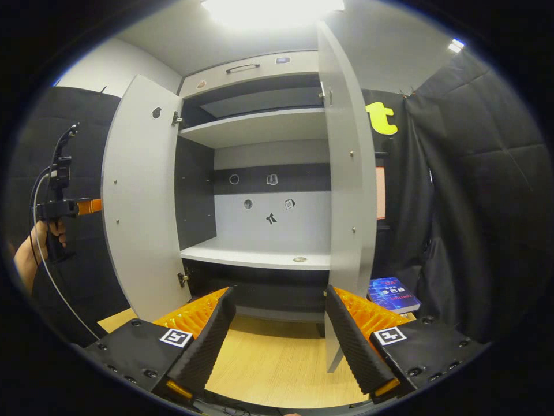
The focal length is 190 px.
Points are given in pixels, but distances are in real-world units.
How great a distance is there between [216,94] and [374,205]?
63.0 cm

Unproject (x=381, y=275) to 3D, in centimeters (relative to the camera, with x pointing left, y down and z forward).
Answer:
(-58.9, 42.6, 86.0)

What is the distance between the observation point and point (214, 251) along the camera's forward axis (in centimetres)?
55.7

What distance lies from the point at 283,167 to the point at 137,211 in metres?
0.536

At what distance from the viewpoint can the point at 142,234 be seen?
38.2 cm

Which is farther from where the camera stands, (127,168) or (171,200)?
(171,200)

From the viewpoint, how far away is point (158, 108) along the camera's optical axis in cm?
39.6

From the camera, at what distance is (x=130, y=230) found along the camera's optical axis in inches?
13.57

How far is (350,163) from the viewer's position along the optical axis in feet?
0.665

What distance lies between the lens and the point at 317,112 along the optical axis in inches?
16.66

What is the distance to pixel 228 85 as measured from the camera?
0.446 meters

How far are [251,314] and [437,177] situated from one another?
107.9 centimetres

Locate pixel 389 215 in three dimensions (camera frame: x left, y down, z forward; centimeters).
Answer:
(-60.8, 4.4, 86.8)

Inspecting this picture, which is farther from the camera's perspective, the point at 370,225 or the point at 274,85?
the point at 274,85

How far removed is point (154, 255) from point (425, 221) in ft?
3.926

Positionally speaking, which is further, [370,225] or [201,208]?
[201,208]

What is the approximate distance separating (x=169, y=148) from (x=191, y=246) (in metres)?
0.379

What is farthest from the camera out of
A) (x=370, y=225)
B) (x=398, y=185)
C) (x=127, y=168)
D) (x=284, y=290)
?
(x=398, y=185)

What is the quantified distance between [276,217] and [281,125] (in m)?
0.391

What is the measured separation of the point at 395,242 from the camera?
2.778ft

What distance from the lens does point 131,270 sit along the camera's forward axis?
1.072 ft

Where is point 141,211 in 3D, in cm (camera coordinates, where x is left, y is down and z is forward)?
(34.9, 0.7, 38.5)

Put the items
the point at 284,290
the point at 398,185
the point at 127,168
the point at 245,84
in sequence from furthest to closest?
the point at 398,185
the point at 284,290
the point at 245,84
the point at 127,168
